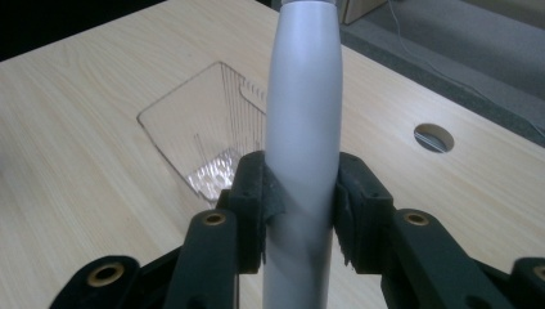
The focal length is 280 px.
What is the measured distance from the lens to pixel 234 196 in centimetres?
7.3

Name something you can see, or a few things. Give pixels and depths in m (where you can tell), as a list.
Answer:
- grey-white handle [302, 129]: 0.083 m
- clear plastic cup [206, 138]

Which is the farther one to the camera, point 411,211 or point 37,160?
point 37,160

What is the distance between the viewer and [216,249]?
0.059 m

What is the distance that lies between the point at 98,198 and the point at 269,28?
0.388m

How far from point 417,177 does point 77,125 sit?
0.426 meters

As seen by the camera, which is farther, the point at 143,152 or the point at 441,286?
the point at 143,152

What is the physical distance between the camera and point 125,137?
34.9 centimetres

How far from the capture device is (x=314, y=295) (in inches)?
3.67

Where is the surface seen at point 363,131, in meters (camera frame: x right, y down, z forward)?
(0.118, -0.029, 0.363)

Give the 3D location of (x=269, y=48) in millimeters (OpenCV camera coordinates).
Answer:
(-5, -178, 469)

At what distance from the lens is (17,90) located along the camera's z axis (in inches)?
15.59

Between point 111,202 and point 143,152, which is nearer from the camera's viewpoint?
point 111,202

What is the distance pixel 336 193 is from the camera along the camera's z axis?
0.091m

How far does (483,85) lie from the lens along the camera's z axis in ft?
4.796

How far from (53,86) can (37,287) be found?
11.36 inches

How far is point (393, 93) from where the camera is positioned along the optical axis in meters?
0.409

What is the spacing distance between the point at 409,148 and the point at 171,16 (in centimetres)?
47.5
